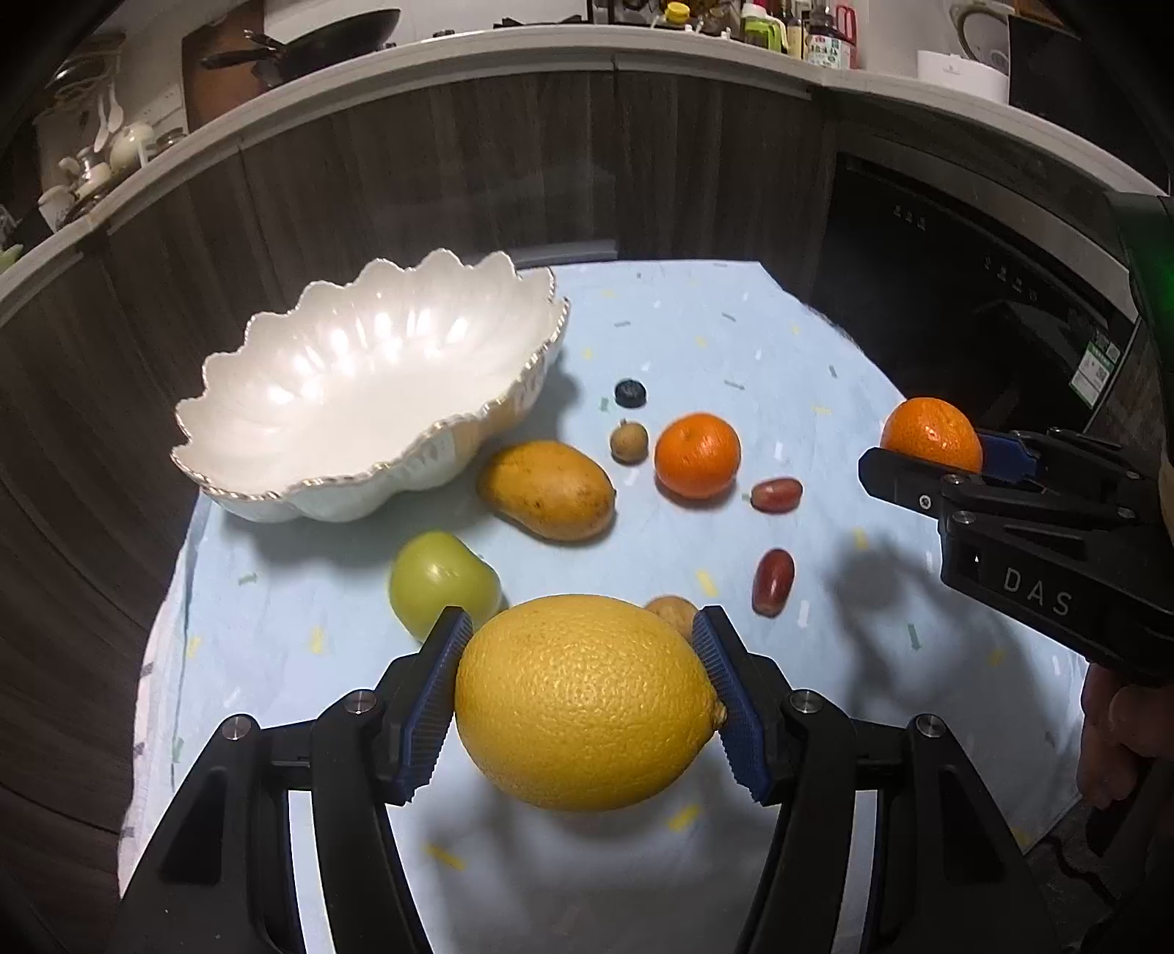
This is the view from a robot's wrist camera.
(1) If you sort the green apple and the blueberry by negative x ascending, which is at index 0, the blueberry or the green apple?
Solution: the blueberry
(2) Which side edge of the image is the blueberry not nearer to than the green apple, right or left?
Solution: left
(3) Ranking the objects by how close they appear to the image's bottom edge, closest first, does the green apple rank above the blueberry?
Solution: yes
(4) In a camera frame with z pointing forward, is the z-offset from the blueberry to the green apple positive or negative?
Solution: negative
